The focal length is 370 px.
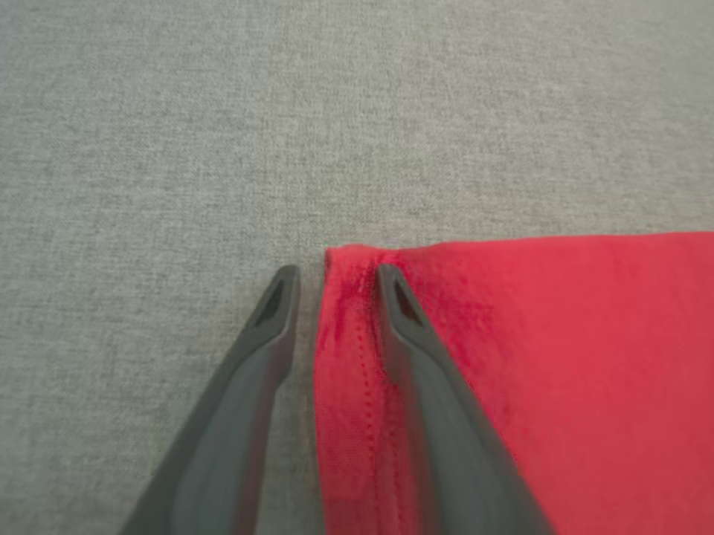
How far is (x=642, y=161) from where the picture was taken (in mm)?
137

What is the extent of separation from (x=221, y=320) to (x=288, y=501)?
48 mm

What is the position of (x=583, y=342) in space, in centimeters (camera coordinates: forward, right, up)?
(11.0, 6.6, -2.2)

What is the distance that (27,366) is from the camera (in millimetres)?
87

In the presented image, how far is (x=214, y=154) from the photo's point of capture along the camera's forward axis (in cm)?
11.3

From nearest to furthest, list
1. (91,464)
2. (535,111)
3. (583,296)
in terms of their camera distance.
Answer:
(91,464), (583,296), (535,111)

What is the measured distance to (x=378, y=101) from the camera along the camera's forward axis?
12.9 centimetres

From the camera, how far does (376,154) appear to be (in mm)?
121

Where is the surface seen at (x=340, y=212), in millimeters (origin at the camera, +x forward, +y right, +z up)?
(112, -5, 17)

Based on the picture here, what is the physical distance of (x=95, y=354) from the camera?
0.090 m

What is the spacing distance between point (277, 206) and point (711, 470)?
0.145 m

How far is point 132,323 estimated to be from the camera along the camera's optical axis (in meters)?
0.094

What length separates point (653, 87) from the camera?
15.4 centimetres

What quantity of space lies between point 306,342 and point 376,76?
10.0cm

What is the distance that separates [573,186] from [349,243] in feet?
0.264

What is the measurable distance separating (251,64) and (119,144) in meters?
0.055

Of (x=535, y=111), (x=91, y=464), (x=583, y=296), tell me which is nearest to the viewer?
(x=91, y=464)

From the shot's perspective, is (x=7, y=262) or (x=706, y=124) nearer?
(x=7, y=262)

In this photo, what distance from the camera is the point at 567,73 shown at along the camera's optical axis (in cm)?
14.8

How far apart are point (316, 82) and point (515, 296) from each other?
0.099 metres

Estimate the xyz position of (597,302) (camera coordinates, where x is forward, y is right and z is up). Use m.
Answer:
(0.115, 0.073, -0.010)

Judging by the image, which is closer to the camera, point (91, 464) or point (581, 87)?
point (91, 464)

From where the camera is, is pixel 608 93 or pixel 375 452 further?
pixel 608 93
